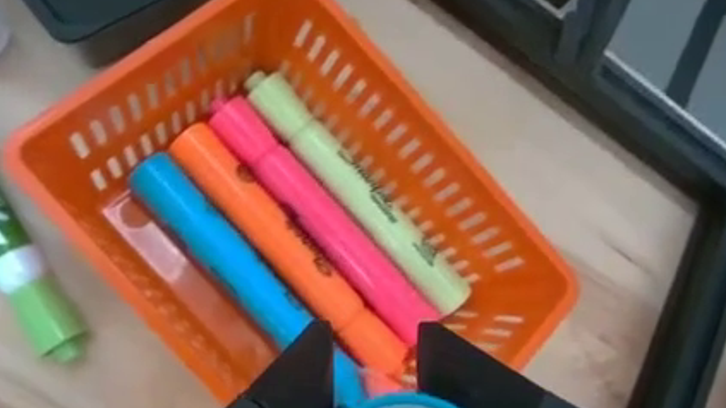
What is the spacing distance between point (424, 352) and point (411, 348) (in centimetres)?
12.1

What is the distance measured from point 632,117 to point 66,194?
0.247m

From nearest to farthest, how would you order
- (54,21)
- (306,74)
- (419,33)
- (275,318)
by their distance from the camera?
(54,21) < (275,318) < (306,74) < (419,33)

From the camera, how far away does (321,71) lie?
0.682 feet

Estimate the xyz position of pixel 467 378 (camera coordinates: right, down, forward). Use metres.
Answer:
(0.015, 0.025, 0.080)

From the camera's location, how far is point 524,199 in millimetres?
267

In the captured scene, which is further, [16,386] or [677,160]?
[677,160]

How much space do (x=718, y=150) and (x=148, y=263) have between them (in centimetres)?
27.4

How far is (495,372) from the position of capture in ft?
0.265

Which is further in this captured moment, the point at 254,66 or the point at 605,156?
the point at 605,156

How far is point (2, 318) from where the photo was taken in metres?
0.181

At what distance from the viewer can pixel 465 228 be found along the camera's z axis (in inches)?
8.37

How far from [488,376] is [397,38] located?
21.1cm

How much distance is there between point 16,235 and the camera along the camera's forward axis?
0.176m

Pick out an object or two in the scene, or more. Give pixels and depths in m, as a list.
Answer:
- small orange bin (284, 259): 0.201 m

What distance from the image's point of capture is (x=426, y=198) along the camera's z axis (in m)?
0.216

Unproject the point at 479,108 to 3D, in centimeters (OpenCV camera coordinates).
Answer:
(5.4, -4.4, 27.1)

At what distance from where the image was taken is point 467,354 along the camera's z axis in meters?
0.089
